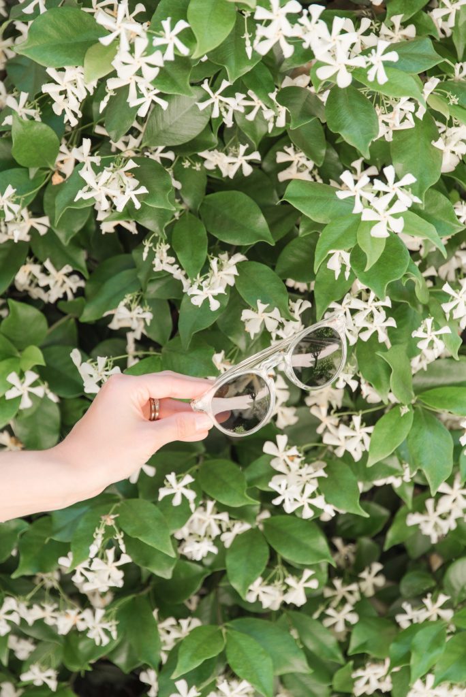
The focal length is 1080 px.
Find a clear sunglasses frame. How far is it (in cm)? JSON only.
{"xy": [264, 368], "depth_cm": 84.6}
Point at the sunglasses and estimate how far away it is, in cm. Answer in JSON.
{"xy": [256, 382], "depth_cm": 84.3}
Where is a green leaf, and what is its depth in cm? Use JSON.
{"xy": [60, 37], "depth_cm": 78.6}
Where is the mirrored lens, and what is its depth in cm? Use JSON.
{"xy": [317, 357], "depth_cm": 86.5}
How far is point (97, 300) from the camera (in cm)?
97.0
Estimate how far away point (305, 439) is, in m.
1.017
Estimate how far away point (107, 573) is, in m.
0.957
